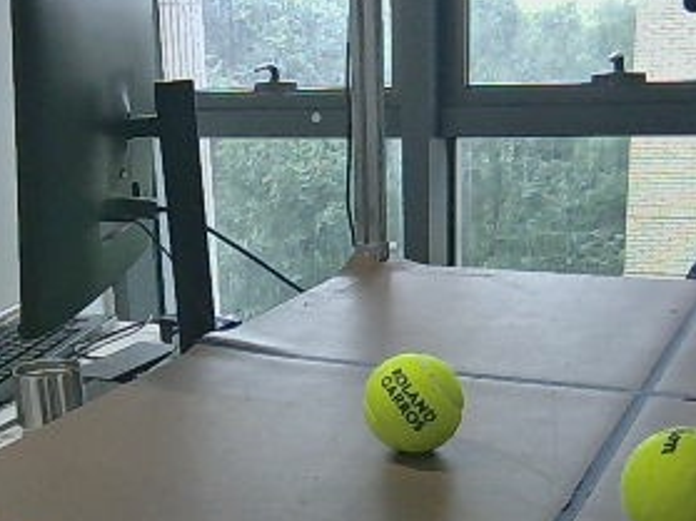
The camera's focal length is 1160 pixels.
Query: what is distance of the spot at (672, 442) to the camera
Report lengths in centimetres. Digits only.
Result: 62.8
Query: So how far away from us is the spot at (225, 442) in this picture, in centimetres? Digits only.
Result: 81.7
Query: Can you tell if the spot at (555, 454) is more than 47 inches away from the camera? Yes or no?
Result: no
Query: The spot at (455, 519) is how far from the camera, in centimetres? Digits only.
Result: 67.9
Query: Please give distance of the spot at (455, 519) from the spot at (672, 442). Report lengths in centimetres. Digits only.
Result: 13.3
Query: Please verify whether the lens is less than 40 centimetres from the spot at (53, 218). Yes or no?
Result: no
